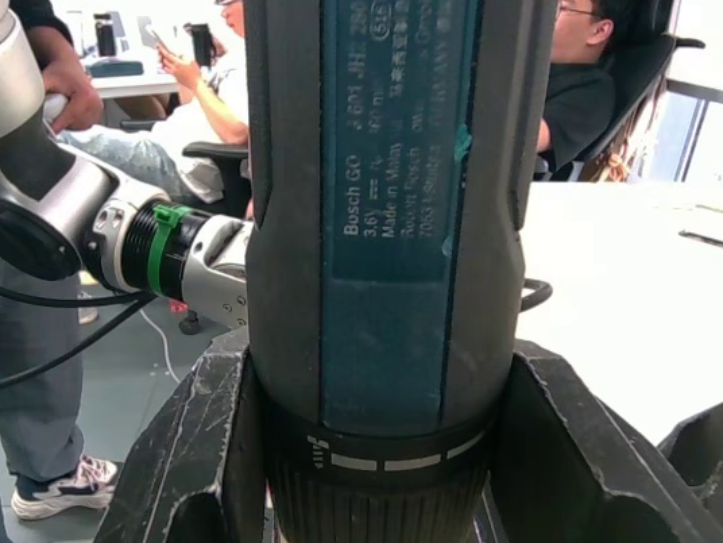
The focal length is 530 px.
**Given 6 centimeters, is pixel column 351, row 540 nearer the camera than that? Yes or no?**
no

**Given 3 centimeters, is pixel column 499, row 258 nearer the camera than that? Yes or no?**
no

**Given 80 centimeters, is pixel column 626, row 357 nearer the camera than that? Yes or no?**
yes

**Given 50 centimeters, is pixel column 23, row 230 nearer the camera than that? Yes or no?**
yes

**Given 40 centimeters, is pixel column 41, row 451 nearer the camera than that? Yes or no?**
no

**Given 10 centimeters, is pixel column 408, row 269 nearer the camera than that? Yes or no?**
yes

